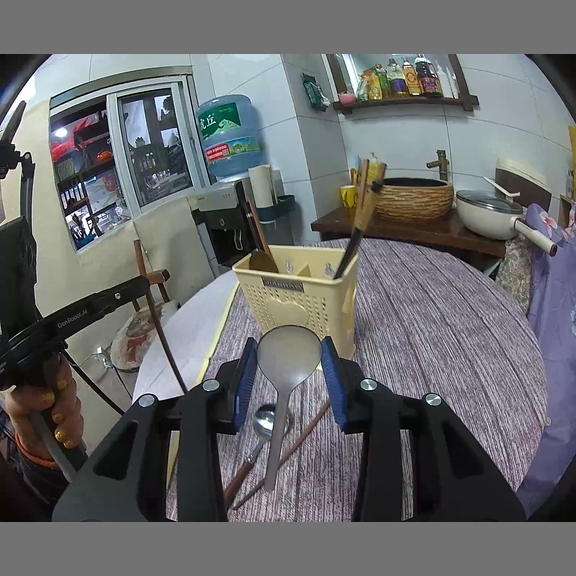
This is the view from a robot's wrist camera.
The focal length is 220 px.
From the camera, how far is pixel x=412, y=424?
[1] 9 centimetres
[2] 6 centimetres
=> 2
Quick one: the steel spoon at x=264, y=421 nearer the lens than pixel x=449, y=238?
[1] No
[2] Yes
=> 2
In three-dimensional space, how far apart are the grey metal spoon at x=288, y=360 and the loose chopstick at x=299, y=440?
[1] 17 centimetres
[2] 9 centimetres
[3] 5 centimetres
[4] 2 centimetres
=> 1
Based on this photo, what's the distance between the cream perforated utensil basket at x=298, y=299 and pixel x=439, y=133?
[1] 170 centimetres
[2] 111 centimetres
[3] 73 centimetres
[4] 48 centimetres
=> 2
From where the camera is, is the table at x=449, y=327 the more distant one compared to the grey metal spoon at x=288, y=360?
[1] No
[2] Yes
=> 2
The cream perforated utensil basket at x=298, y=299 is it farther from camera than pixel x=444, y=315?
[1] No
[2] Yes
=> 1
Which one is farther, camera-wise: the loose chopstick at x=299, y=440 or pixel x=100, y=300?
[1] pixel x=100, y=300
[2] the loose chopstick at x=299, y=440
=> 2
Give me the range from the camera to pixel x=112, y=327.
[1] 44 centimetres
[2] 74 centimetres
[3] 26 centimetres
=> 2
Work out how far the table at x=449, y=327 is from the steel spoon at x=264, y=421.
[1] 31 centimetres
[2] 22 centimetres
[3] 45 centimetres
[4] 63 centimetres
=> 1
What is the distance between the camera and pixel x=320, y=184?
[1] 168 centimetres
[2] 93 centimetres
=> 2
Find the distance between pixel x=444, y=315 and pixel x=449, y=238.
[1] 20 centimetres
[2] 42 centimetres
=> 2
